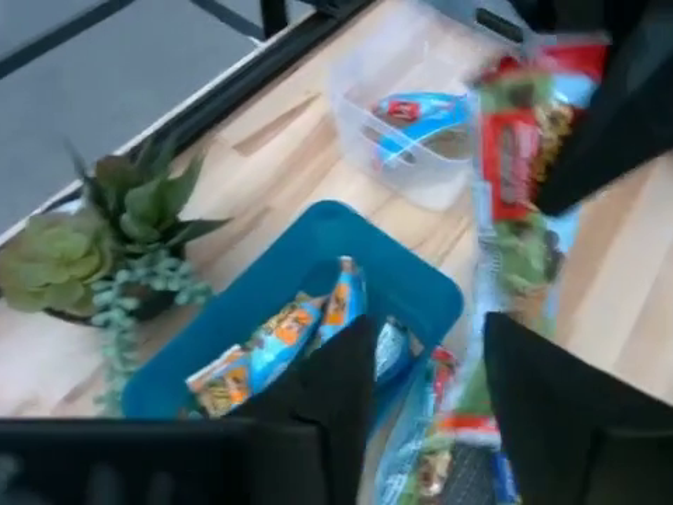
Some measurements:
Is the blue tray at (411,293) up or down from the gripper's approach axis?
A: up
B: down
B
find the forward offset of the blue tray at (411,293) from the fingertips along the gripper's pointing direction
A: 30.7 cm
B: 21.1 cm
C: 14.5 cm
B
